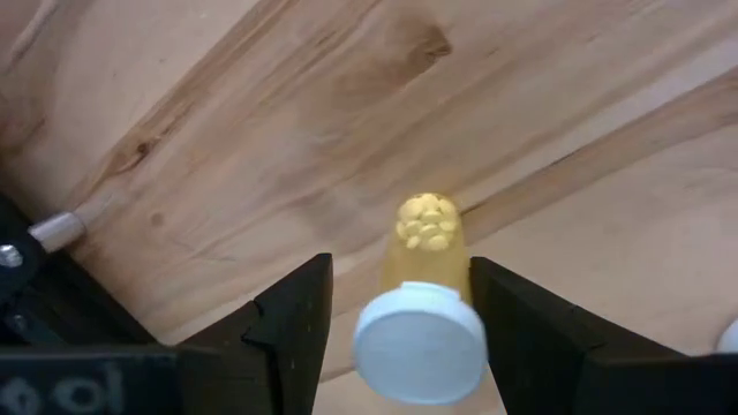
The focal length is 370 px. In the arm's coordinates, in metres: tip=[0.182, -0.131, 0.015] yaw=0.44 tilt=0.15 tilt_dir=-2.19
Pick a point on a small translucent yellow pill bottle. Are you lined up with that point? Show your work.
Small translucent yellow pill bottle: pixel (423, 259)
Spot straight below the gripper: (406, 275)
Gap right in the image ≈ 0.005 m
Gap up in the image ≈ 0.013 m
Image right, in the arm's axes = (cos(yaw), sin(yaw)) = (cos(0.44), sin(0.44)) = (0.905, 0.426)
Image up, in the arm's axes = (-sin(yaw), cos(yaw)) = (-0.426, 0.905)
Move = gap right · image right + gap up · image up = 0.005 · (0.905, 0.426) + 0.013 · (-0.426, 0.905) = (-0.001, 0.014) m
Target = tip + move = (0.182, -0.131) + (-0.001, 0.014) = (0.181, -0.117) m
Distance to move = √((-0.001)² + 0.014²) = 0.014 m
Lined up (within 0.02 m)? 0.014 < 0.02, so yes
